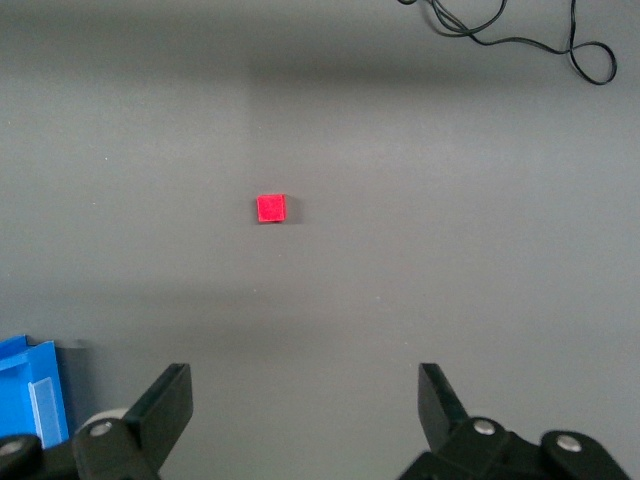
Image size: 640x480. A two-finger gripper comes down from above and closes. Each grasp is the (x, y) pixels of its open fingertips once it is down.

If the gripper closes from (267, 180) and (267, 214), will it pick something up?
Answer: No

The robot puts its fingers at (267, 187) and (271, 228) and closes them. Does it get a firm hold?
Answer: Yes

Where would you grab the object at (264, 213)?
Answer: [[253, 209], [293, 206]]

